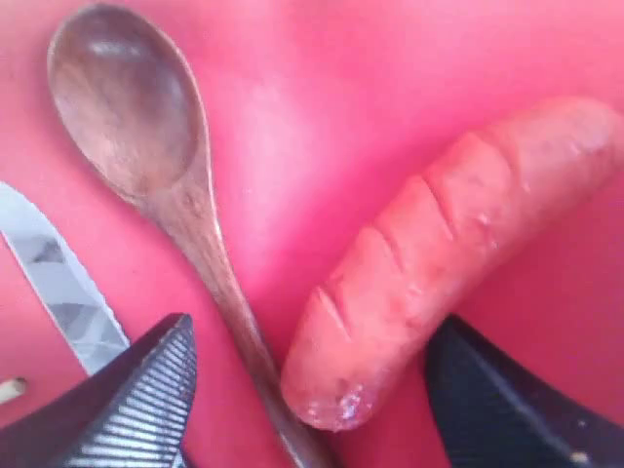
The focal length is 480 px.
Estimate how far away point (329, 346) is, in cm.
10.2
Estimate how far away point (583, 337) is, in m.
0.11
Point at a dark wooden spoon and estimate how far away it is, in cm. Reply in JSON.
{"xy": [122, 97], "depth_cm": 12.9}
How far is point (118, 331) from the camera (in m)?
0.14
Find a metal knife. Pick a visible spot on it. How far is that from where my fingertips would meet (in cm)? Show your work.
Where the fingertips would meet: pixel (308, 342), depth ≈ 12.0 cm
Metal knife: pixel (58, 283), depth ≈ 14.2 cm
Forward = object depth - fingertip depth = 14.2 - 12.0 = 2.2 cm
Right of the fingertips ≈ -7.3 cm
Down from the fingertips ≈ -1.2 cm
Straight-line distance = √(forward² + right² + down²) = √(2.2² + (-7.3)² + (-1.2)²) = 7.7 cm
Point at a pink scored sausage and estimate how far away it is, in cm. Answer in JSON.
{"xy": [448, 245], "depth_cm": 9.9}
